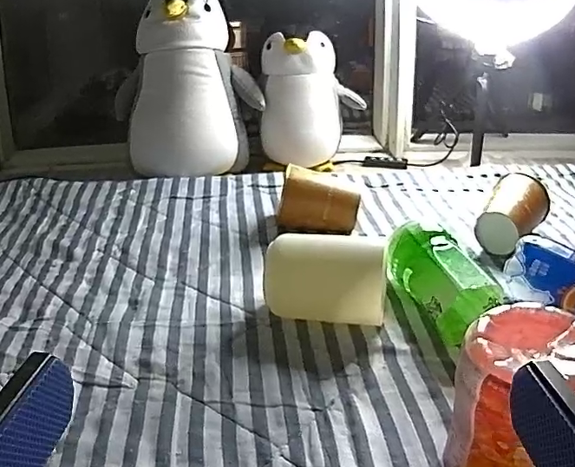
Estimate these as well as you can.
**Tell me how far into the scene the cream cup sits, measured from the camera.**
approximately 42.4 cm

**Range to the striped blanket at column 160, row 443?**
approximately 32.8 cm

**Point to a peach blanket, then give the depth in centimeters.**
peach blanket not found

